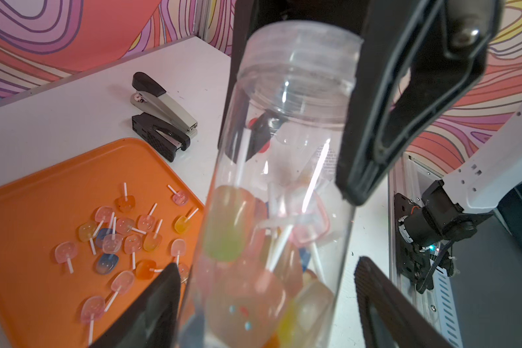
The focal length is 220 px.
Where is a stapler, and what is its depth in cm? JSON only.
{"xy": [165, 124], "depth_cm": 41.4}
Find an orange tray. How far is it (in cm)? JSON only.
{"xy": [12, 226], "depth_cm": 26.7}
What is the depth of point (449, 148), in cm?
65.0
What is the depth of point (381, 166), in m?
0.072
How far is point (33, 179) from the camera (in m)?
0.302
